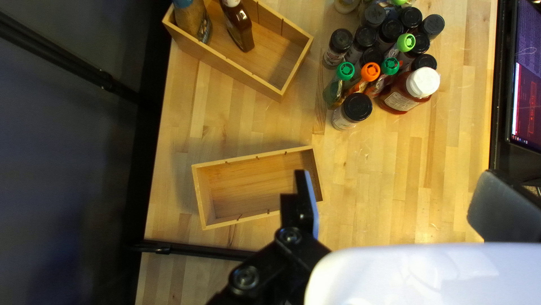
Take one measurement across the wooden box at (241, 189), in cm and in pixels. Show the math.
Physical span: about 26.2 cm
Endpoints: (196, 197), (318, 176)
Span in pixels = sqrt((318 - 196)^2 + (197 - 176)^2) = 124 px
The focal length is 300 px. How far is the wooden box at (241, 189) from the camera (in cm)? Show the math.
Distance = focal length * physical span / span in pixels = 300 * 26.2 / 124 = 63.4 cm
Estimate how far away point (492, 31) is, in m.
0.702
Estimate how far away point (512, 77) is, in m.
0.677
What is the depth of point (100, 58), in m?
0.711
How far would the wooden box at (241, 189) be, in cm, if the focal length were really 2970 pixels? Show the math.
Distance = focal length * physical span / span in pixels = 2970 * 26.2 / 124 = 627.5 cm
